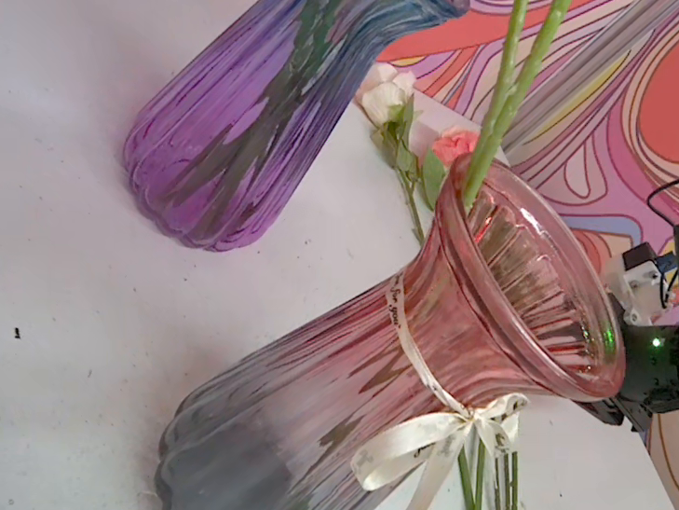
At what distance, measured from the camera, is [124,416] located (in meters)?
0.33

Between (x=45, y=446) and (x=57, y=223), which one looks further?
(x=57, y=223)

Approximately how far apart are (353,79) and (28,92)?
20.3cm

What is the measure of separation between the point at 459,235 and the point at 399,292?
44 millimetres

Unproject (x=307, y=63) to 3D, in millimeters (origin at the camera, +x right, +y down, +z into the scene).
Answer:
(-15, -97, 346)

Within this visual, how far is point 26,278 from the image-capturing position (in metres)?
0.34

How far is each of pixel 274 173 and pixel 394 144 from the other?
31.1 centimetres

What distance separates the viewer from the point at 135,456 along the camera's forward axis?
0.33m

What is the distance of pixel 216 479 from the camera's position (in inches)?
11.26

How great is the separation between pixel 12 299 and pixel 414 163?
0.46 metres

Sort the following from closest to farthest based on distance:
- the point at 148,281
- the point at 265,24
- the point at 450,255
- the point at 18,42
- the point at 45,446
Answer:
1. the point at 450,255
2. the point at 45,446
3. the point at 265,24
4. the point at 148,281
5. the point at 18,42

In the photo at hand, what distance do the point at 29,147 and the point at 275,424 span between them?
0.23 m

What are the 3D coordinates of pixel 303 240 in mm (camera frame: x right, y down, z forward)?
(-25, -11, 506)

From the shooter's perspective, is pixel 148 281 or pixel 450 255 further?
pixel 148 281

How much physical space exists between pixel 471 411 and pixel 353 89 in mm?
202

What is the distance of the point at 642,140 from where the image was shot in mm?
858

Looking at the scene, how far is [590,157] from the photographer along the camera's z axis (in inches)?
35.99

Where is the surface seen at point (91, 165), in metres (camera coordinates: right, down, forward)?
(-0.150, -0.052, 0.409)

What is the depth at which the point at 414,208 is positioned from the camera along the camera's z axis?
2.121ft

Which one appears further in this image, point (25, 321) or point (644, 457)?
point (644, 457)

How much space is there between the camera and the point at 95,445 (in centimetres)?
31.6

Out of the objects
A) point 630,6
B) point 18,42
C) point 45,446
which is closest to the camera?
point 45,446

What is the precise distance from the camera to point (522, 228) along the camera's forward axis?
0.857 ft
